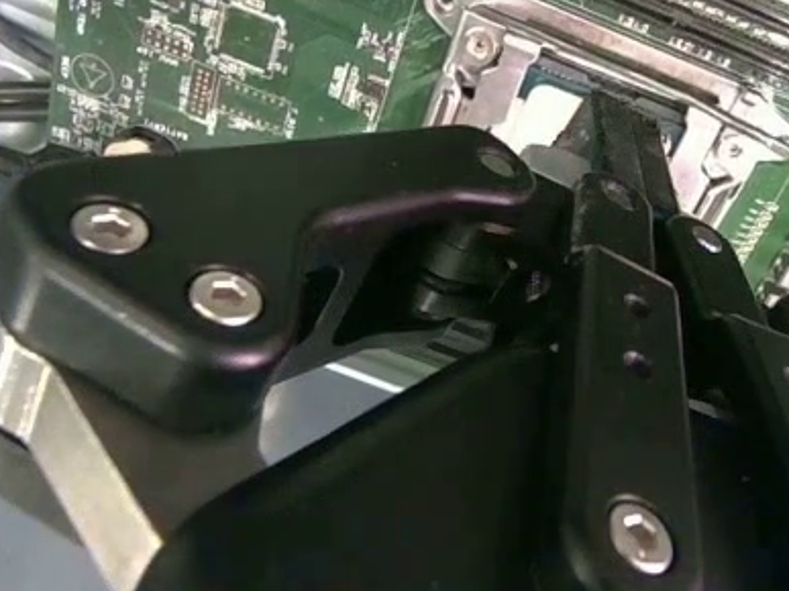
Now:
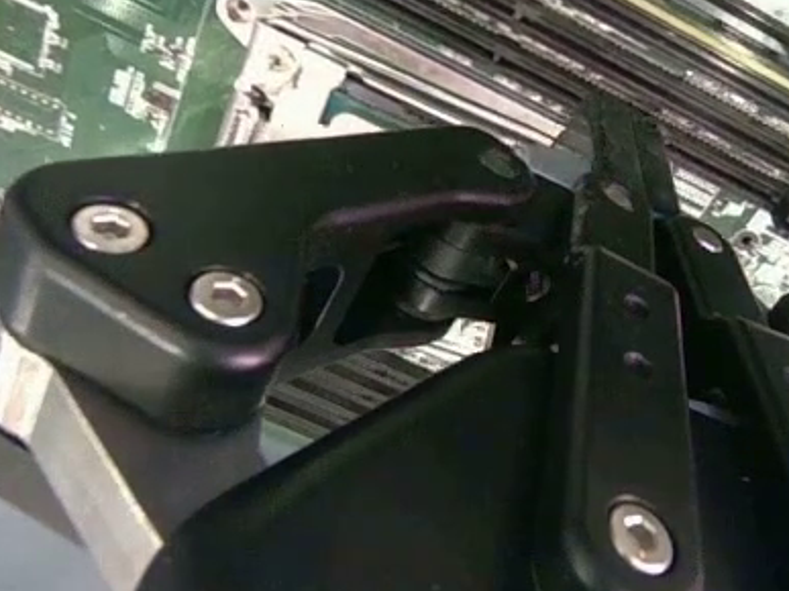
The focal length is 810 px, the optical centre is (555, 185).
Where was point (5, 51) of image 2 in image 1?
[240, 59]
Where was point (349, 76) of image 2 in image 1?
[543, 52]
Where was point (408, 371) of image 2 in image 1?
hidden
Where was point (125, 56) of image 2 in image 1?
[342, 53]
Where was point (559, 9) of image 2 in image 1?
out of view
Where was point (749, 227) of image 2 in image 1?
out of view
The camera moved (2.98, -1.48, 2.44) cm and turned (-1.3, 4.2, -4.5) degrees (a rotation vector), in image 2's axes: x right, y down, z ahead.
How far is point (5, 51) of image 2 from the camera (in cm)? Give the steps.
Match in image 1: (240, 59)
Lens distortion: too large to triangulate
Depth by eye ≈ 18.4 cm
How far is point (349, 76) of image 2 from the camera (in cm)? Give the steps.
Match in image 1: (543, 52)
Lens distortion: small
Without the rotation = (543, 52) rotated by (1.3, -4.2, 4.5) degrees = (495, 30)
Shift in x = 495 - 349 = 146 px
Pixels from centre = 495 - 555 = -60 px
Depth = (focal length × move right - pixels from centre × move ahead) / shift = (810 × 2.98 - (-60) × 2.44) / 146 = (2413.8 - (-146.4)) / 146 = 2560.2 / 146 = 17.5 cm
